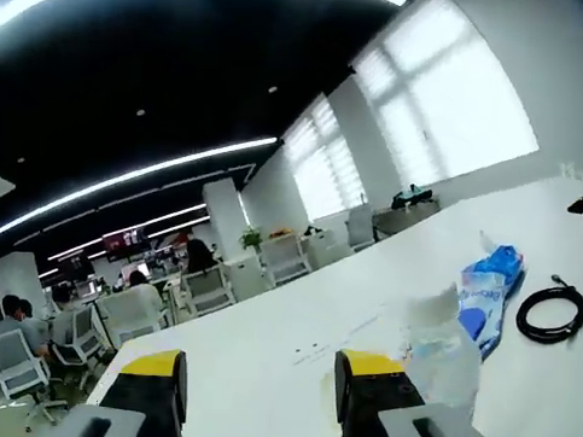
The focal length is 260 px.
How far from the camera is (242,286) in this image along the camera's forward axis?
2896 mm

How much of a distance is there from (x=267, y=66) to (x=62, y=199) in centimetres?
354.9

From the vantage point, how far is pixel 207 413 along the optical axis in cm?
29.4

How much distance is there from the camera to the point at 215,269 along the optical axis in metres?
2.632

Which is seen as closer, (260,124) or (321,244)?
(321,244)

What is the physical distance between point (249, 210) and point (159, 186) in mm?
1921

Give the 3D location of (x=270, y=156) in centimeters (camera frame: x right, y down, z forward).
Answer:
(-41.0, -128.6, 518.0)

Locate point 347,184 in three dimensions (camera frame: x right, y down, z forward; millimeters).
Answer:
(777, -482, 3502)

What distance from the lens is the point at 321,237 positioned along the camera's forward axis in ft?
10.865

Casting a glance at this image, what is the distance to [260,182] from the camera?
5375 millimetres

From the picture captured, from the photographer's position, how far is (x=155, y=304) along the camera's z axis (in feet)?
7.217

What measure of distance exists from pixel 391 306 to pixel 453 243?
0.438m

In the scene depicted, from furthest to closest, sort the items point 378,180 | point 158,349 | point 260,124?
point 260,124 → point 378,180 → point 158,349

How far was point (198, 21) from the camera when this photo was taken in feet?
5.174

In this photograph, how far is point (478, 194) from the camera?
1.896 m

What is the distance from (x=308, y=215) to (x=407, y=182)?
2195 millimetres

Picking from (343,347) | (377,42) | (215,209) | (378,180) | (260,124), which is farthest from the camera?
(215,209)

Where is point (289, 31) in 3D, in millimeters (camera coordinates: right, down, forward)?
(31, -1934, 2133)

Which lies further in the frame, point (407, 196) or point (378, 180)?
point (378, 180)

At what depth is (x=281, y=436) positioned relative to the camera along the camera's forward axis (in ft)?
0.734

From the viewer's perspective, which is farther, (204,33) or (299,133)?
(299,133)

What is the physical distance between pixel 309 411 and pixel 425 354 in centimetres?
17.7

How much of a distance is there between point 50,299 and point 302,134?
424.8cm
